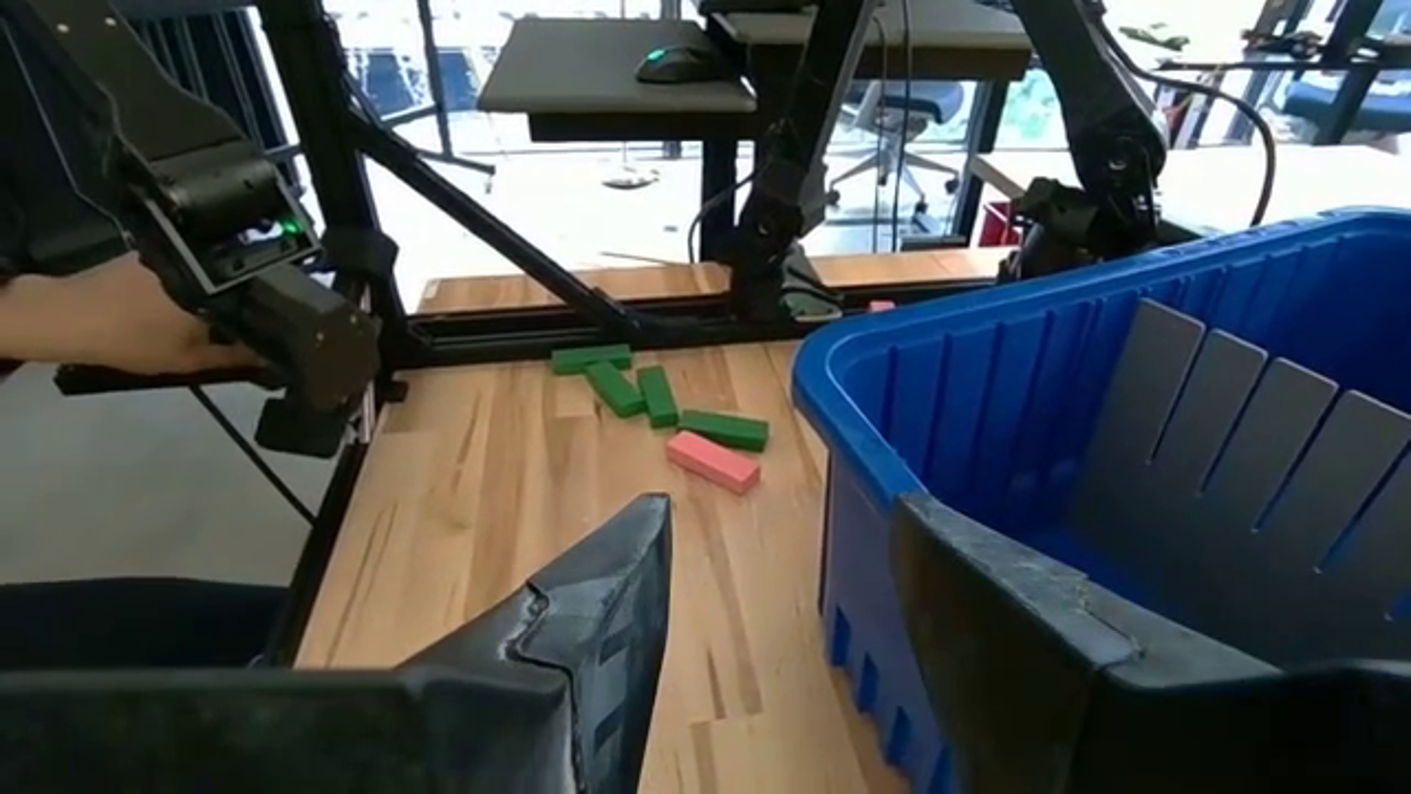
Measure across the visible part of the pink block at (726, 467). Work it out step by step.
Actual size ~ 7.9 cm
Opposite edges: (671, 441), (757, 482)
Size in pixels = sqrt((757 - 671)**2 + (482 - 441)**2) = 95 px
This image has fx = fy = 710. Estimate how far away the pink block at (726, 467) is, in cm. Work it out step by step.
Distance from the camera = focal length * actual size / size in pixels = 710 * 7.9 / 95 = 59.0 cm
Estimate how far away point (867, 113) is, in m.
2.97
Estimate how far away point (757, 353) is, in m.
0.71
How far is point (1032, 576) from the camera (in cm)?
7.5
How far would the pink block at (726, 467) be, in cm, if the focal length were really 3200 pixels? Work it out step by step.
Distance from the camera = focal length * actual size / size in pixels = 3200 * 7.9 / 95 = 266.1 cm
